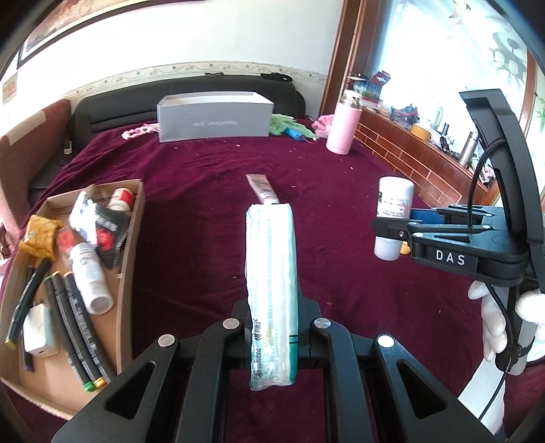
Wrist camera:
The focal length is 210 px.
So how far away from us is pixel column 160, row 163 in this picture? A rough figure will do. Approximately 36cm.
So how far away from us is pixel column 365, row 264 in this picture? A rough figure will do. Approximately 26cm.
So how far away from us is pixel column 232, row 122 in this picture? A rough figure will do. Approximately 46cm.
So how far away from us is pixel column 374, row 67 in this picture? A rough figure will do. Approximately 107cm.
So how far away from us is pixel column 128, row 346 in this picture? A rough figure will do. Approximately 13cm.
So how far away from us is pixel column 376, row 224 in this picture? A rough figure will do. Approximately 18cm.
